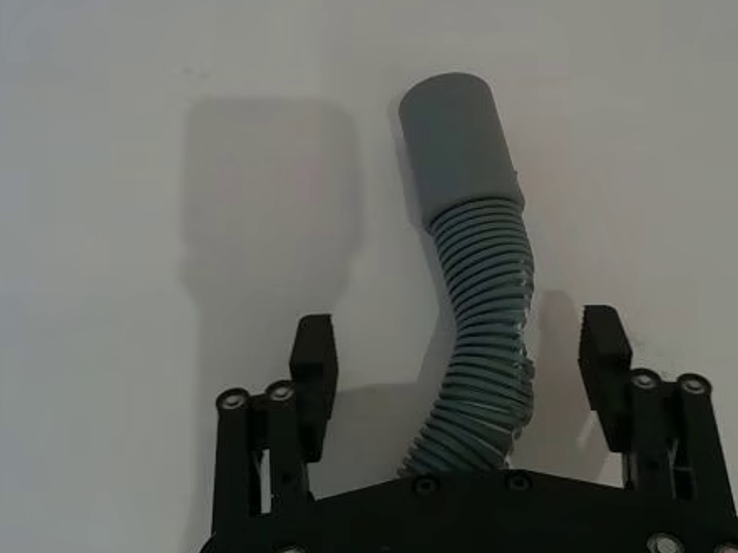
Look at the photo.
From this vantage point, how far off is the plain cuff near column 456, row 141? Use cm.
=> It's 18 cm away.
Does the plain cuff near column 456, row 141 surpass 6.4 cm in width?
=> No.
